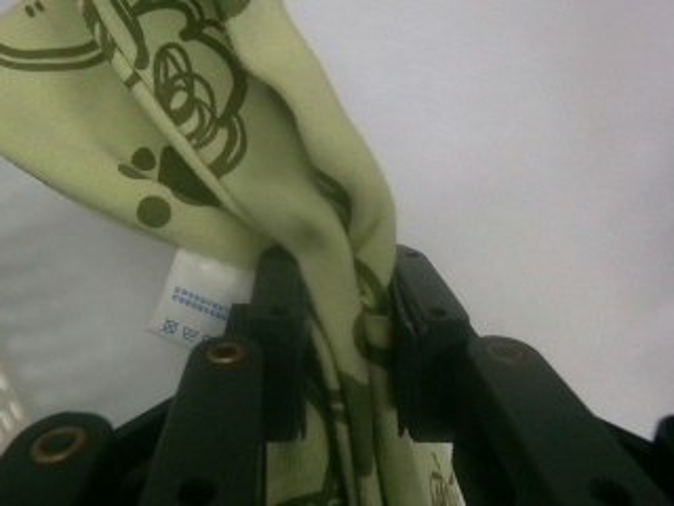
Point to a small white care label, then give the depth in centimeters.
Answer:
(194, 306), 11.7 centimeters

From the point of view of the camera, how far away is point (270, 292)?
86 mm

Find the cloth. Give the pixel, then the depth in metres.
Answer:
(270, 159), 0.094 metres

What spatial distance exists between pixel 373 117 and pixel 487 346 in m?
0.21

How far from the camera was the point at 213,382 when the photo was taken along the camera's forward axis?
0.209 ft

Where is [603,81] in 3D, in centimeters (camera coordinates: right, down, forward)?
(19.0, -12.3, 34.4)

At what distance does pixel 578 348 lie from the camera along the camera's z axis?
1.076 feet

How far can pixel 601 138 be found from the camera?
0.34 metres

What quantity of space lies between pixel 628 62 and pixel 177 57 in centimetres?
37.4

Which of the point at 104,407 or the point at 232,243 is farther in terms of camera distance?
the point at 104,407

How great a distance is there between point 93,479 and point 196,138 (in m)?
0.07

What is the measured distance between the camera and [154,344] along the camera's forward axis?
0.713 feet

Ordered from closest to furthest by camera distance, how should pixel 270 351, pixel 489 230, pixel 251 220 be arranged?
pixel 270 351 → pixel 251 220 → pixel 489 230

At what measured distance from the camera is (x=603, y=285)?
33.9 centimetres

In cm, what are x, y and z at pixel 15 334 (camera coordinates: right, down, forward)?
(-14.6, 3.7, 19.3)

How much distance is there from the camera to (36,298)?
0.20 meters

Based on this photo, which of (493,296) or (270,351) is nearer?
(270,351)

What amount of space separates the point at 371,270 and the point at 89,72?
0.254 ft

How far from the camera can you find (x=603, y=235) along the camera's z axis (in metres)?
0.34
